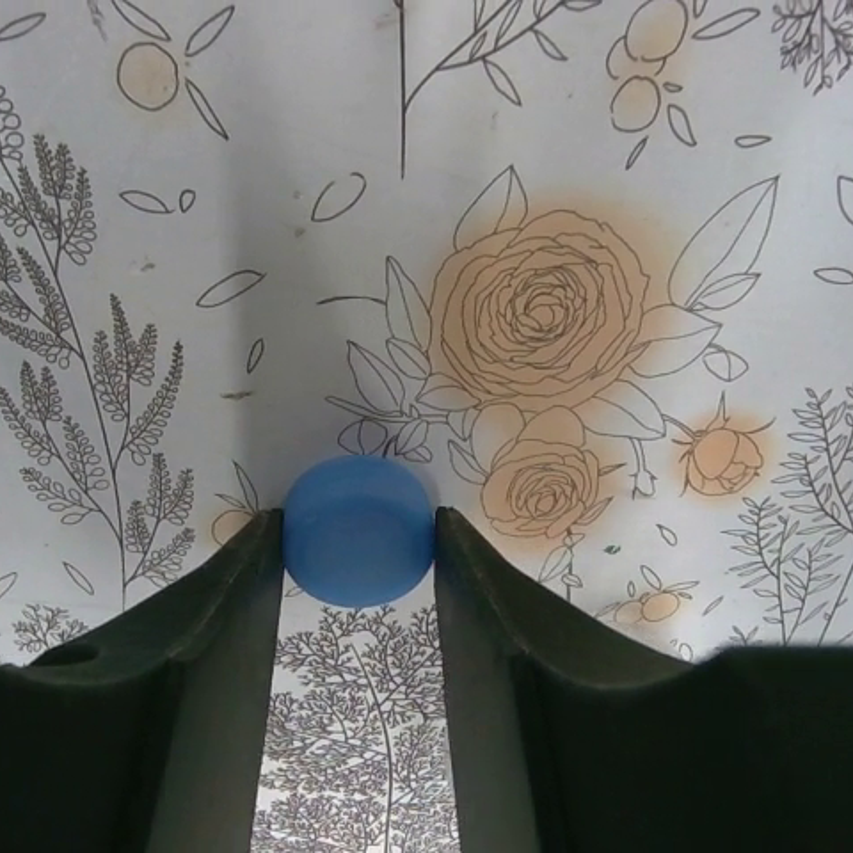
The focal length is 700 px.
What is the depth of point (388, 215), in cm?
11.7
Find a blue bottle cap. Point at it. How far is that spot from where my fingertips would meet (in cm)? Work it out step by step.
Where the fingertips would meet: at (358, 524), depth ≈ 14.9 cm
Blue bottle cap: at (359, 535), depth ≈ 13.7 cm
Forward = object depth - fingertip depth = 13.7 - 14.9 = -1.2 cm
Right of the fingertips ≈ 0.0 cm
Down from the fingertips ≈ 0.1 cm
Total distance = sqrt(forward^2 + right^2 + down^2) = sqrt((-1.2)^2 + 0.0^2 + 0.1^2) = 1.2 cm
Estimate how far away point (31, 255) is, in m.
0.117
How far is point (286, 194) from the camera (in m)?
0.114
